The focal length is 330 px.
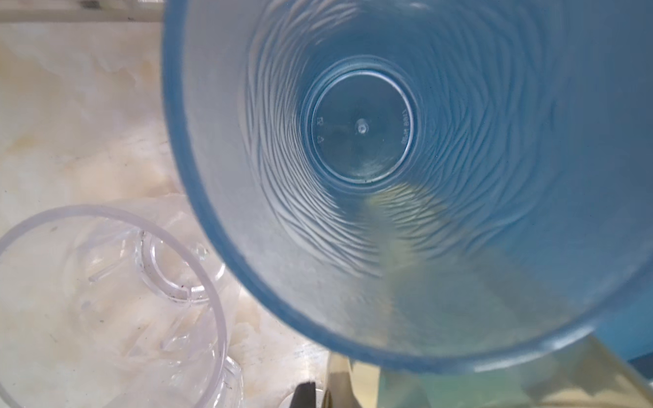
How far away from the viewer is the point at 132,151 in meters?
0.18

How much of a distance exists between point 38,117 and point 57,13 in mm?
50

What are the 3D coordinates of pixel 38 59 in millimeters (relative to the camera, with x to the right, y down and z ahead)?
(-148, -69, 168)

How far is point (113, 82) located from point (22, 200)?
8.1cm

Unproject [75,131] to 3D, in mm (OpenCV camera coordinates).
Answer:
(-134, -36, 175)

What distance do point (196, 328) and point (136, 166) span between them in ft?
0.32

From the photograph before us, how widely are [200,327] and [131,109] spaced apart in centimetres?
12.3

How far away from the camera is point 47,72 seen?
0.557ft

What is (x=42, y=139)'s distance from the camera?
17.5 centimetres

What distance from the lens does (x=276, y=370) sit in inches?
8.12

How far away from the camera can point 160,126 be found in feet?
0.58

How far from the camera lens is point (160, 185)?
18.3 cm

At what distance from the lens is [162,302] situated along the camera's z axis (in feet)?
0.64

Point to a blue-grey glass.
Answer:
[406,140]

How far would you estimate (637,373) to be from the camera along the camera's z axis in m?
0.22
